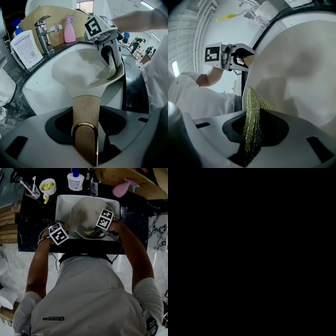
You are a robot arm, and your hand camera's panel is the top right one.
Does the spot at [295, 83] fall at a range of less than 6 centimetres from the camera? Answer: no
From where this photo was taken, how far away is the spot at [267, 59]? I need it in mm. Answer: The spot at [267, 59] sits about 149 millimetres away.
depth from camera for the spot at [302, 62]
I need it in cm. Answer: 9.7 centimetres, roughly.
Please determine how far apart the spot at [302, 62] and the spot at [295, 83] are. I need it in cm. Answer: 6.8 centimetres or so.
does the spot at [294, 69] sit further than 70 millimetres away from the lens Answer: yes
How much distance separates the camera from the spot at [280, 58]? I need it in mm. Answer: I'd estimate 139 millimetres.
